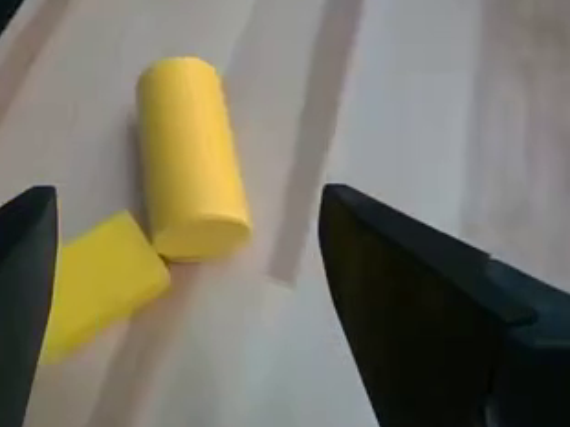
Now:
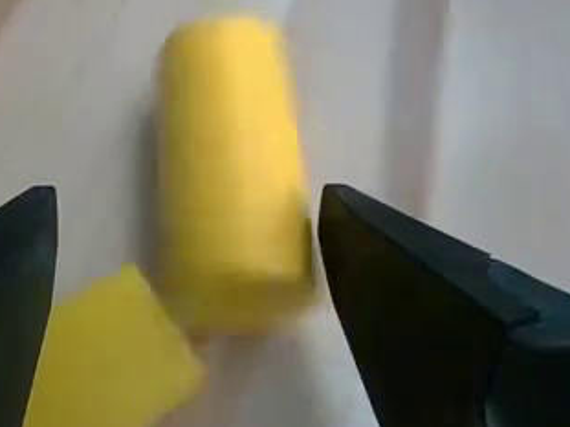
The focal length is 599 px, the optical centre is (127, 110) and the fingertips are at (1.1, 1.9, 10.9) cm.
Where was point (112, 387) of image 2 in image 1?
[106, 289]
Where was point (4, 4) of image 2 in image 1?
[32, 47]
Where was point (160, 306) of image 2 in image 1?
[144, 238]
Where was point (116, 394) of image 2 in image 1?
[108, 293]
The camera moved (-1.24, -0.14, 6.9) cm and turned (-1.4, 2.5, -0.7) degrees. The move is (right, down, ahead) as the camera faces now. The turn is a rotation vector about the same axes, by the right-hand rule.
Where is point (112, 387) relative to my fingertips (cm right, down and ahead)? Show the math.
Match in image 1: (106, 289)
Lens distortion: small
Without the rotation = (106, 289) rotated by (1.4, -2.5, 0.7) degrees = (78, 273)
Shift in y = 273 - 387 = -114 px
Pixels from centre = 273 - 110 = 163 px
Depth = (focal length * move down - pixels from centre * move ahead) / shift = (599 * (-0.14) - 163 * 6.9) / (-114) = (-83.86 - 1124.7) / (-114) = -1208.56 / (-114) = 10.6 cm
Right of the camera = (x - centre x) * depth / focal length = (112 - 127) * 10.6 / 599 = -0.3 cm
Down from the camera = (y - centre y) * depth / focal length = (387 - 110) * 10.6 / 599 = 4.9 cm
Offset = (right, down, depth) - fingertips = (-0.3, 4.9, 10.6) - (1.1, 1.9, 10.9) = (-1.4, 3.0, -0.3) cm
Would closing now pinch that exact spot? no
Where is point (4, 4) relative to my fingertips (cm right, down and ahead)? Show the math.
Match in image 1: (32, 47)
Lens distortion: small
Without the rotation = (32, 47) rotated by (1.4, -2.5, 0.7) degrees = (6, 30)
Shift in y = 30 - 4 = 26 px
Pixels from centre = 30 - 110 = -80 px
Depth = (focal length * move down - pixels from centre * move ahead) / shift = (599 * (-0.14) - (-80) * 6.9) / 26 = (-83.86 - (-552)) / 26 = 468.14 / 26 = 18.0 cm
Right of the camera = (x - centre x) * depth / focal length = (4 - 127) * 18.0 / 599 = -3.7 cm
Down from the camera = (y - centre y) * depth / focal length = (4 - 110) * 18.0 / 599 = -3.2 cm
Offset = (right, down, depth) - fingertips = (-3.7, -3.2, 18.0) - (1.1, 1.9, 10.9) = (-4.8, -5.1, 7.1) cm
Would closing now pinch that exact spot? no
